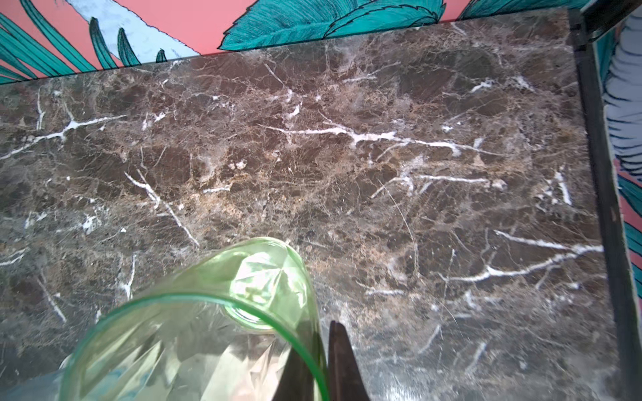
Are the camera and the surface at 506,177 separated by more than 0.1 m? yes
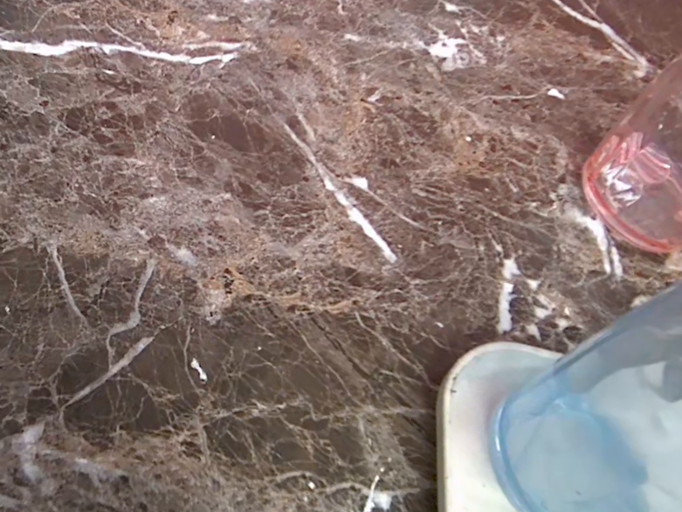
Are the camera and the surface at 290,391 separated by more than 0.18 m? yes
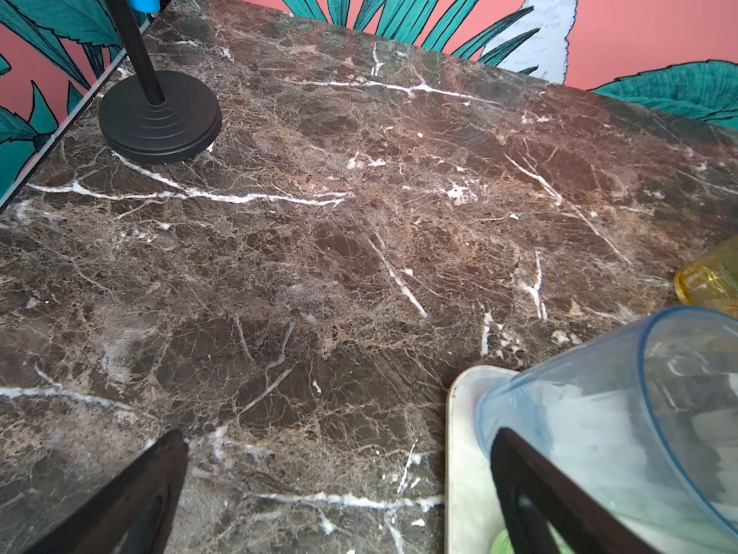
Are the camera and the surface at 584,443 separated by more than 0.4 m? no
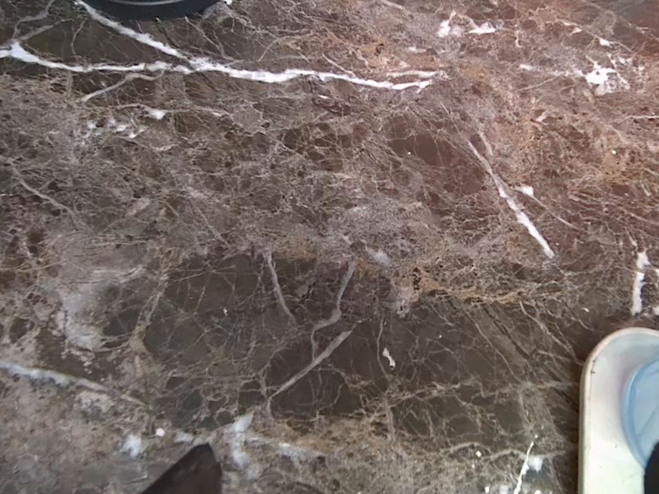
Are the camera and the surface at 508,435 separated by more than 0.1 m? yes
